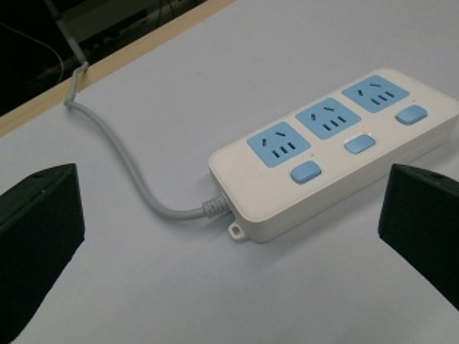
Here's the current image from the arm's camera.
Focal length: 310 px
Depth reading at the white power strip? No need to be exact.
20cm
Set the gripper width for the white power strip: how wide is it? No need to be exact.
7cm
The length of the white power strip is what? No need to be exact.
16cm
